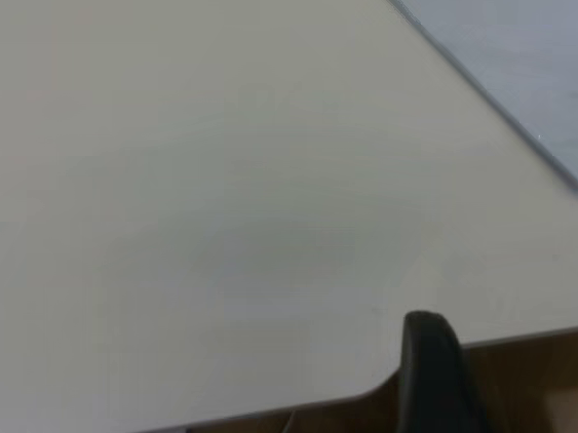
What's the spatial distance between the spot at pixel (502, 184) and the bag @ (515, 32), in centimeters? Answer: 16.1 cm.
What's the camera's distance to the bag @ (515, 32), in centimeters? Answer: 58.6 cm.
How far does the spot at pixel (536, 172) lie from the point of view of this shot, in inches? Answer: 20.8 in.
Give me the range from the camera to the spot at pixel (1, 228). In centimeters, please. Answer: 51.6 cm.
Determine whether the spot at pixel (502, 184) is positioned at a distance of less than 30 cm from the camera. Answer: No.
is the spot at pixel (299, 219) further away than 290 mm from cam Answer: Yes.
